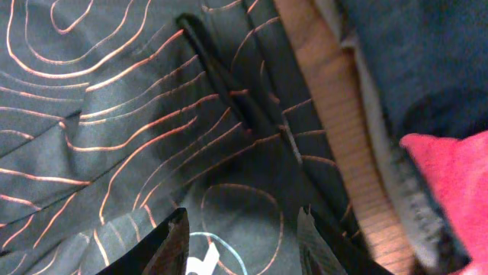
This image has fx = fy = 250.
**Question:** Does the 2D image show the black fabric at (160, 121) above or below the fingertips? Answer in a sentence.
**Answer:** The black fabric at (160, 121) appears above the fingertips in the 2D image.

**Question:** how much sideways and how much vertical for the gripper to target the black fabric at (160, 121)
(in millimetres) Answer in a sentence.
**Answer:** The in-plane displacement between the gripper axis and the black fabric at (160, 121) amounts to 40 millimeters to the left and 27 millimeters up.

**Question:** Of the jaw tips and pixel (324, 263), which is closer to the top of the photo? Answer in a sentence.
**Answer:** The jaw tips are nearer the top of the photo than pixel (324, 263).

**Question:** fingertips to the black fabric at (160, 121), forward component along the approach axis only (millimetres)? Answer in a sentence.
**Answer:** Measured along the approach axis, the fingertips are short of the black fabric at (160, 121) by 42 millimeters.

